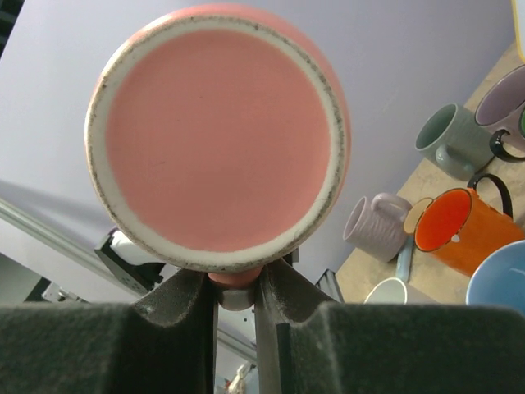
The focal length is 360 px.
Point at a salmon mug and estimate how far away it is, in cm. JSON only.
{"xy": [462, 229], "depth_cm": 38.7}
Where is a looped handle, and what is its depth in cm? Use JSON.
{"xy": [508, 209], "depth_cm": 42.7}
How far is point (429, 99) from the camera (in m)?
0.729
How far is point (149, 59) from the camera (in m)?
0.081
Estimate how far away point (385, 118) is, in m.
0.751
